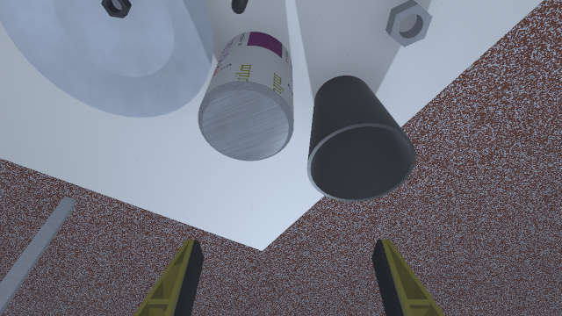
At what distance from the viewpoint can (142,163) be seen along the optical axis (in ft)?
1.325

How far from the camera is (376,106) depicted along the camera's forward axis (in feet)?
0.837

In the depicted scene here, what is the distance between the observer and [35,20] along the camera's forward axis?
27.3cm

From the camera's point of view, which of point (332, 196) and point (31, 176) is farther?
point (31, 176)

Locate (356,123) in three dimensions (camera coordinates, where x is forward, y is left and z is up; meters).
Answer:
(0.227, -0.058, 0.026)

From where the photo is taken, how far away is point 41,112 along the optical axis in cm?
35.2

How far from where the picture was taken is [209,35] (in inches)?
10.63

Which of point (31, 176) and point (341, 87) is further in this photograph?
point (31, 176)

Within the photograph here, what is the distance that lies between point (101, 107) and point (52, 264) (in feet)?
6.547

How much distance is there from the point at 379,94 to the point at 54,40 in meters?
0.333

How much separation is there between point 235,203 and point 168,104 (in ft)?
0.632

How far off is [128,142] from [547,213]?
179.5 cm

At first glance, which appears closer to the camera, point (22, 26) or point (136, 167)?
point (22, 26)

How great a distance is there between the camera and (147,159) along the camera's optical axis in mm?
398

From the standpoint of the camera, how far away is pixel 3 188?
1337 millimetres

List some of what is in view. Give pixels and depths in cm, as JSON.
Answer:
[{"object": "nut", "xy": [414, 30], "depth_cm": 27.7}, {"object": "plate", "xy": [116, 51], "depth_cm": 29.8}, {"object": "cup", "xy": [356, 150], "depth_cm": 32.1}, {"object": "can", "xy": [249, 99], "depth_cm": 21.1}]

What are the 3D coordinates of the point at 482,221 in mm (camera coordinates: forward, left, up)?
(1448, -980, -310)

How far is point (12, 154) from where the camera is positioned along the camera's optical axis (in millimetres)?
396
